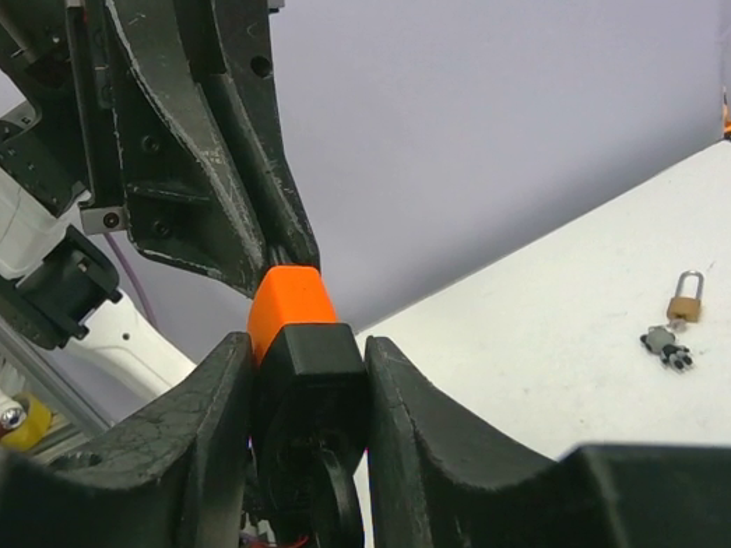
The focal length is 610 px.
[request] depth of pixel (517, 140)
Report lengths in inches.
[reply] Pixel (517, 140) sits about 33.5 in away.
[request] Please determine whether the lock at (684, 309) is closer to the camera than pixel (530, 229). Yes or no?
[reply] yes
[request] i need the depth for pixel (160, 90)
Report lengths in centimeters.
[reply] Depth: 17.9 cm.
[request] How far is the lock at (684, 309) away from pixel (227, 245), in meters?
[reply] The distance is about 0.649 m.
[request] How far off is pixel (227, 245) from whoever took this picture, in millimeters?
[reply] Pixel (227, 245) sits about 181 mm away.
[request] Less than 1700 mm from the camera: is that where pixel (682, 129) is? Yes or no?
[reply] yes
